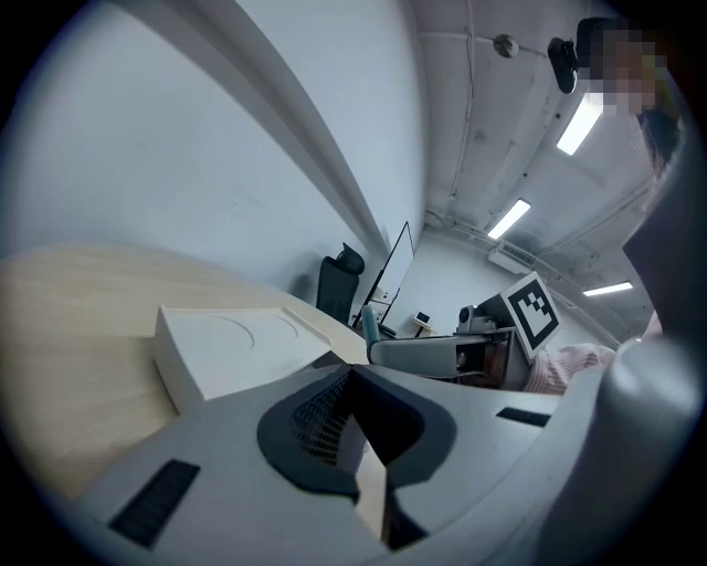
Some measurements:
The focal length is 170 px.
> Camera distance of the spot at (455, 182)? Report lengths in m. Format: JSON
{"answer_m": 2.1}
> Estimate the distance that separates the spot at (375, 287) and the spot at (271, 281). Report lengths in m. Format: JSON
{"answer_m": 0.9}
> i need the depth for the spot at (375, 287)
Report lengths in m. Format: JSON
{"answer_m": 1.5}
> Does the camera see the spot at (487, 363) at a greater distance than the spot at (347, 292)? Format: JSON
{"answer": false}
